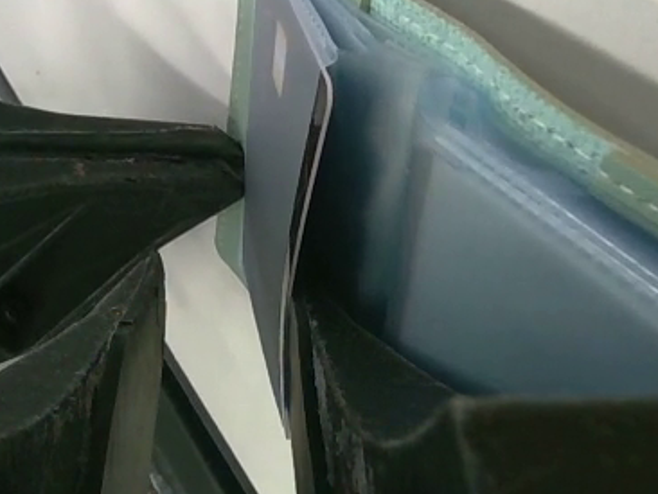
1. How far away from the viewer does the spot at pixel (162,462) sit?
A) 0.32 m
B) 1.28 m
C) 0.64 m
A)
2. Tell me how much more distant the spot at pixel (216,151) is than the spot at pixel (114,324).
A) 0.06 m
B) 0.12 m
A)
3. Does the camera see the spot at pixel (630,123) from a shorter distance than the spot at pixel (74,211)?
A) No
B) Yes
B)
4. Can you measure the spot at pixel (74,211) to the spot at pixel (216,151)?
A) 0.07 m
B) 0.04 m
B)
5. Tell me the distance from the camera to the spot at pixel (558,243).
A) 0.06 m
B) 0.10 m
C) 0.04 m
B)
